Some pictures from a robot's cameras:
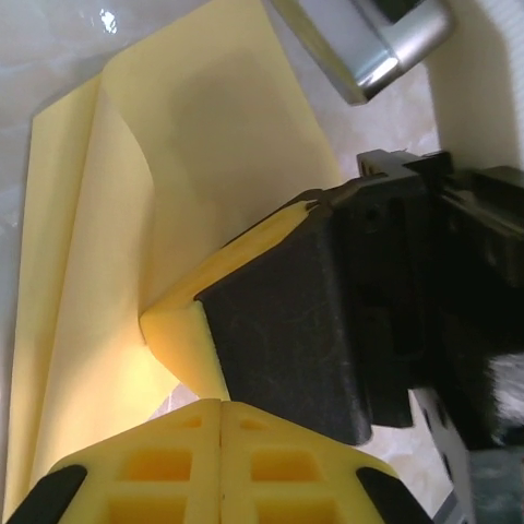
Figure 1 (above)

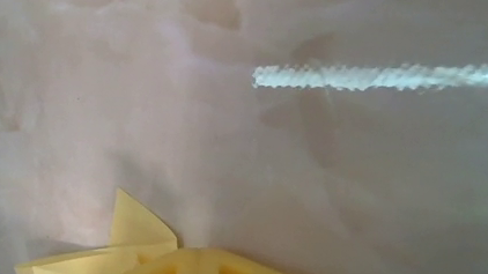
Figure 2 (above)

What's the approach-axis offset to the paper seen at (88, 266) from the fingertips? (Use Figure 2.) 0.022 m
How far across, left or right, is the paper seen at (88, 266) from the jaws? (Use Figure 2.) Left by 0.030 m
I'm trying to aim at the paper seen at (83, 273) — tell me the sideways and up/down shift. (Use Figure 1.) Left by 0.040 m, up by 0.015 m
